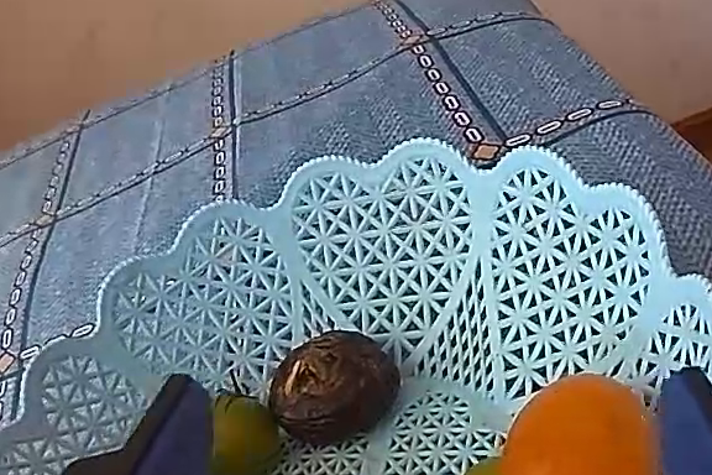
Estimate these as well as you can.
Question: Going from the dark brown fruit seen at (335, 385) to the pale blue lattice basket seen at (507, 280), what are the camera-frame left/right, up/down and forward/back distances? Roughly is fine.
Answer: Right: 53 mm; up: 31 mm; forward: 15 mm

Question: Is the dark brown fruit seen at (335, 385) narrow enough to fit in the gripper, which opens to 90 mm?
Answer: Yes

